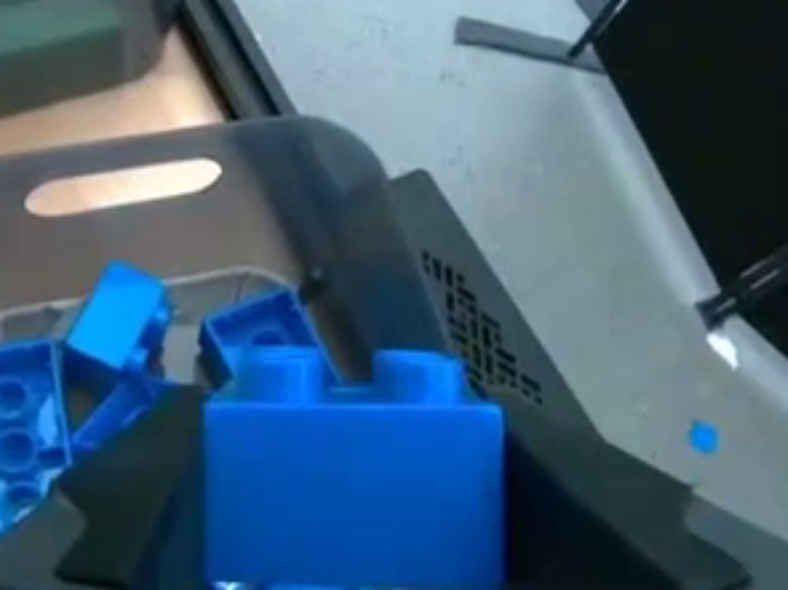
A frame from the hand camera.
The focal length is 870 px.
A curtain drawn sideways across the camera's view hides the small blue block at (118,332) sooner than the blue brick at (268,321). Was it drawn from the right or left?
left
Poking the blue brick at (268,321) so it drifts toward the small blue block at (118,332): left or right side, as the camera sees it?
right
